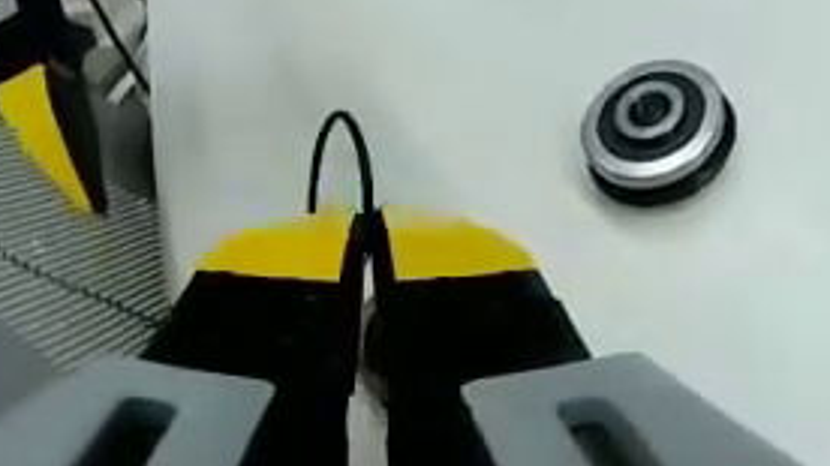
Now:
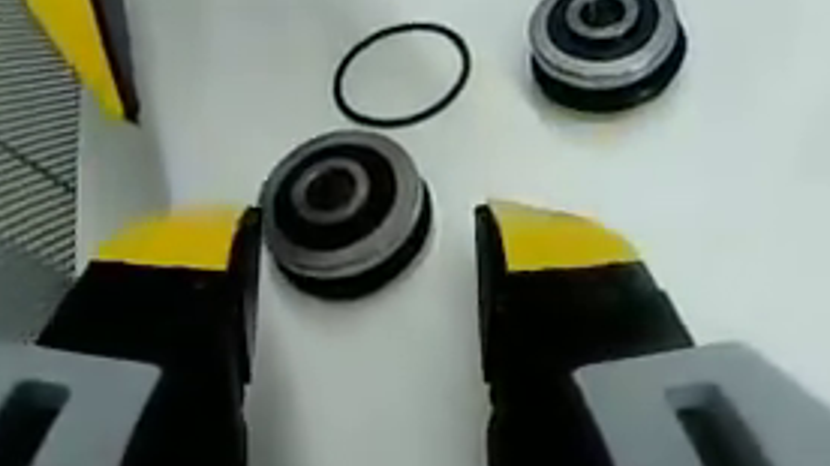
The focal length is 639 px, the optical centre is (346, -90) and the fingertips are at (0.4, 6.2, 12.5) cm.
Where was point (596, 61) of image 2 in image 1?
[651, 161]
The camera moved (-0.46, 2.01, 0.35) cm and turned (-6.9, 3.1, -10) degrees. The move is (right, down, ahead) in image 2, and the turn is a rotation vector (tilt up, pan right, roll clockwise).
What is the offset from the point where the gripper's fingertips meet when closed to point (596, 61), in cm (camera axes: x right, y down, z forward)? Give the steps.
Same point in image 1: (651, 161)
Lens distortion: too large to triangulate
Depth by eye ≈ 15.1 cm
Right of the camera ≈ 6.4 cm
Down from the camera ≈ 3.9 cm
Offset = (right, down, depth) − fingertips = (6.4, 3.9, 15.1) − (0.4, 6.2, 12.5) = (6.0, -2.3, 2.6) cm
Is that point where the fingertips would close? no
